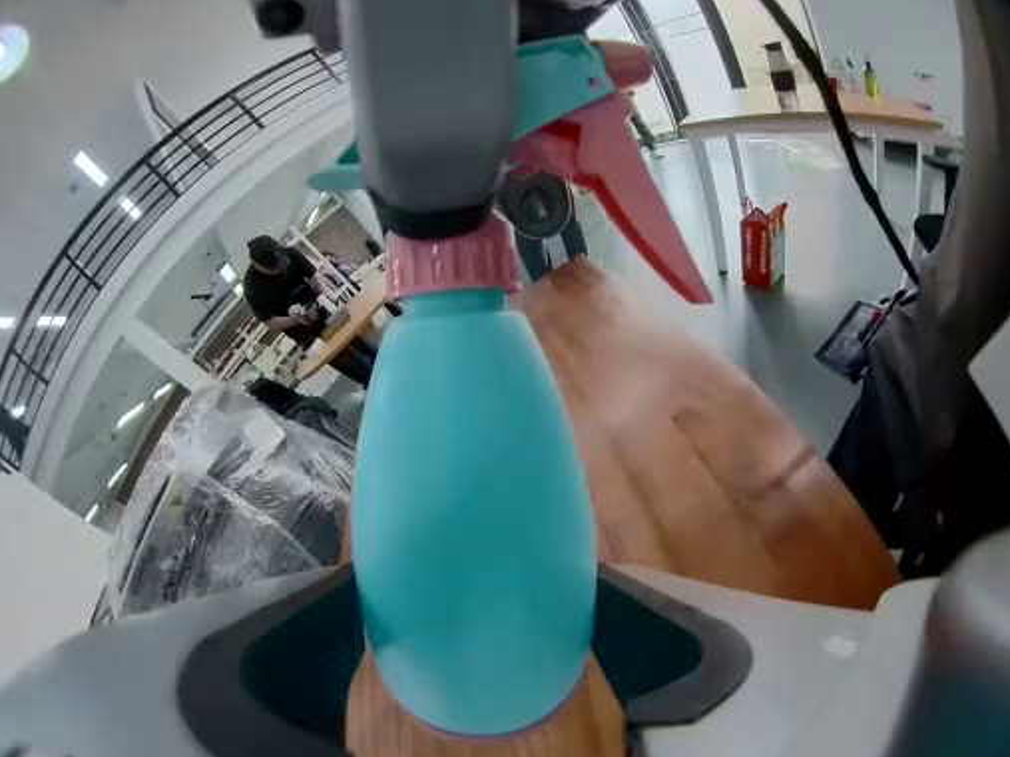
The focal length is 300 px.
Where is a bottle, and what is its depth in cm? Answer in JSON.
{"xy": [475, 550], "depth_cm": 5.8}
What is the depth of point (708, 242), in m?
1.31
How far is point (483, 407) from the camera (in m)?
0.06
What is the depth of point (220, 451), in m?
0.45
